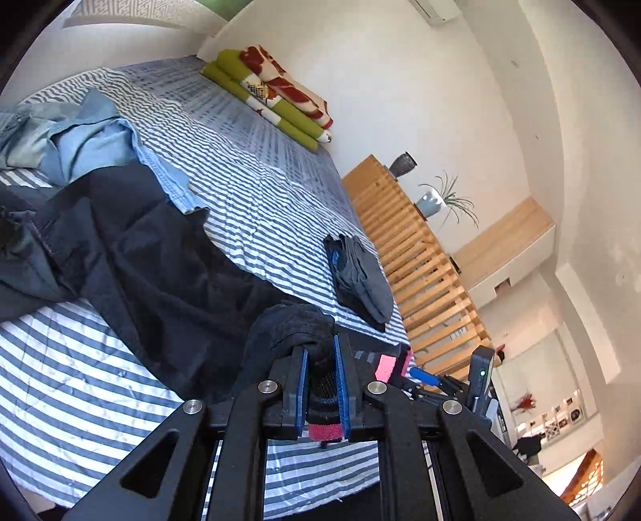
Compared with the spot at (x=518, y=219), is the spot at (x=285, y=384) closer to the camera?
yes

Compared with the spot at (x=231, y=249), is the spot at (x=392, y=412) closer to the camera?
yes

Compared with the spot at (x=465, y=103), is the spot at (x=272, y=164) closer to the camera?
yes

What depth would a depth sensor at the camera report for the spot at (x=505, y=243) in cm? Just the number.
271.6

Q: distance between the spot at (x=272, y=164) and the spot at (x=285, y=384) in cm? Just the number.
94.5

